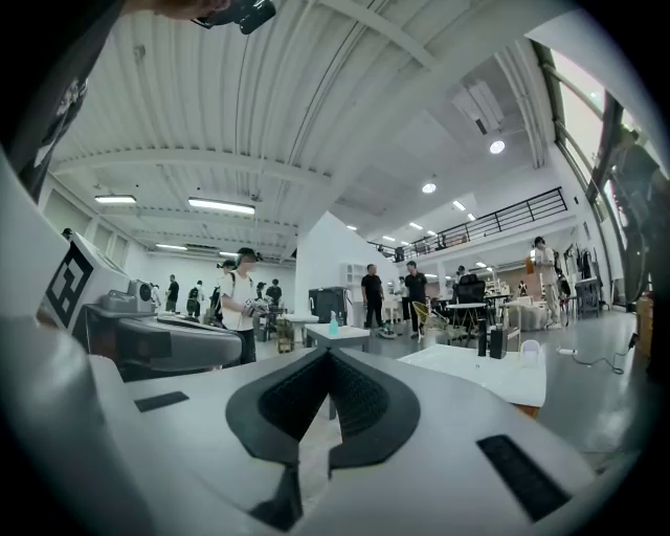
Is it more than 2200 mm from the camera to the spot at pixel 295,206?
Yes
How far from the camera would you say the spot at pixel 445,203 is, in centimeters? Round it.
545 cm
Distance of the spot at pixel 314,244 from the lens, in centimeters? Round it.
419 cm
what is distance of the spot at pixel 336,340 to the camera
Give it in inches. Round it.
48 in
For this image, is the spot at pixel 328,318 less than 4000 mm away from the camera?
Yes
